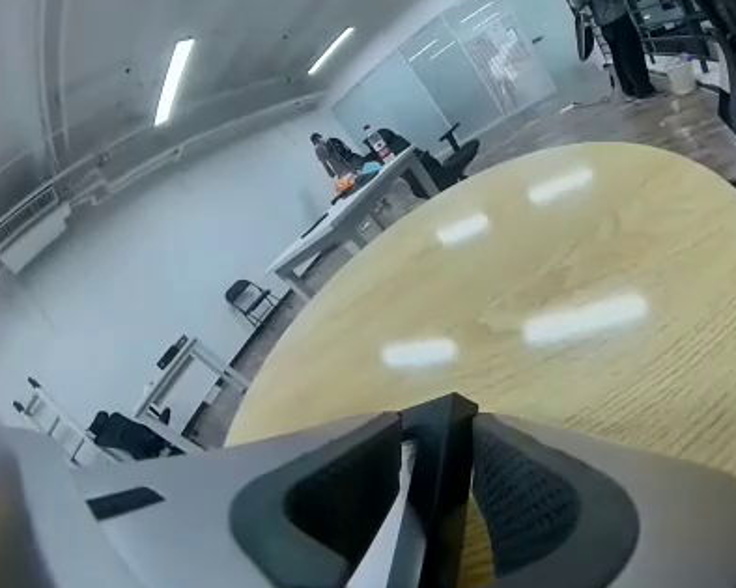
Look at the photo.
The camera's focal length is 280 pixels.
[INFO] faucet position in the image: Not visible
